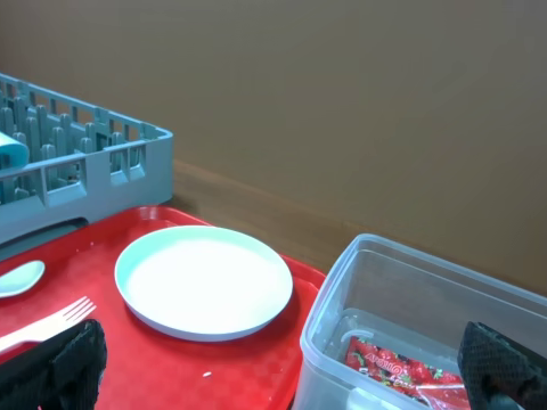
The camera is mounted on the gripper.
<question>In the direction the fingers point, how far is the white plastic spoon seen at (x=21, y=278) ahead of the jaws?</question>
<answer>Approx. 8.2 in</answer>
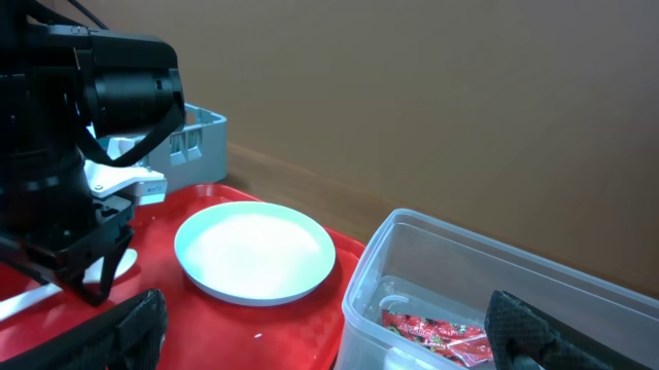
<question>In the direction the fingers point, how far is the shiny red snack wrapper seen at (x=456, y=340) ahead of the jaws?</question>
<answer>Approx. 6.2 in</answer>
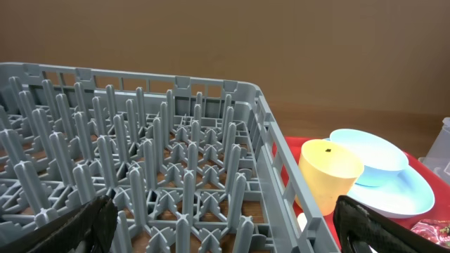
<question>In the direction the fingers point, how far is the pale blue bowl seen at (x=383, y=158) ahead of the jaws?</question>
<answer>Approx. 10.1 in</answer>
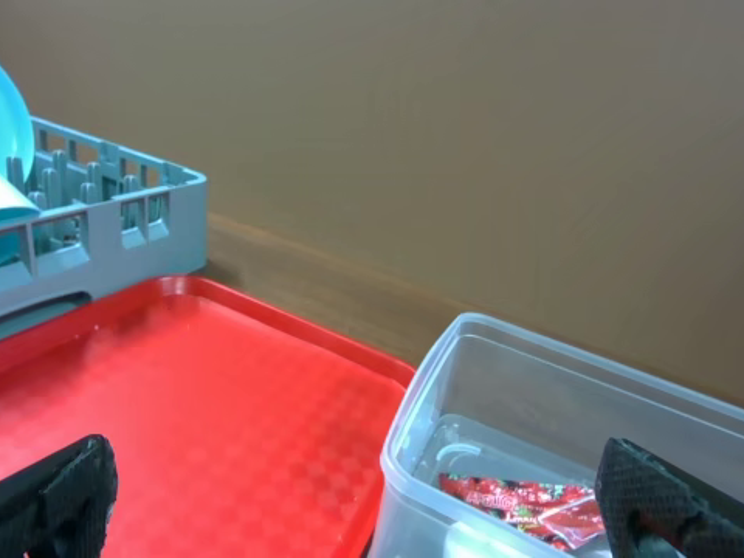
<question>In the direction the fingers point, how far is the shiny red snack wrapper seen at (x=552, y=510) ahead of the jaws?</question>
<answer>Approx. 6.3 in</answer>
